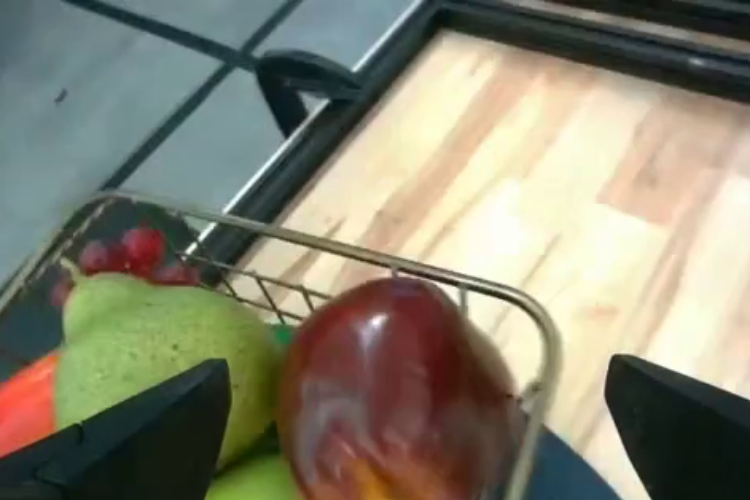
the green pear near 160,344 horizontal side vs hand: Left
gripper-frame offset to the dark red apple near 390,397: 5 mm left / 17 mm down / 22 mm forward
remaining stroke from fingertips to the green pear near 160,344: 50 mm
